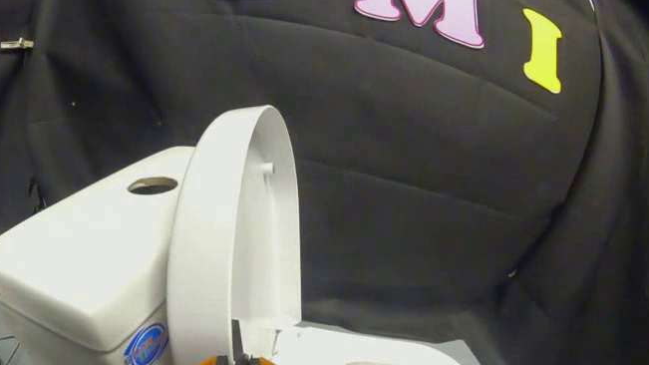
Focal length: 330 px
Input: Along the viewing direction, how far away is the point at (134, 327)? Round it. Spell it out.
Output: fifteen centimetres
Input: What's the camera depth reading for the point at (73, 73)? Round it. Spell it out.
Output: sixty-seven centimetres
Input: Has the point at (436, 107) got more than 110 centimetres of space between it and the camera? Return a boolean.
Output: false
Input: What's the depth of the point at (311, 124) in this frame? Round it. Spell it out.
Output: seventy-nine centimetres
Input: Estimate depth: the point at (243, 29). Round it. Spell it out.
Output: sixty-nine centimetres
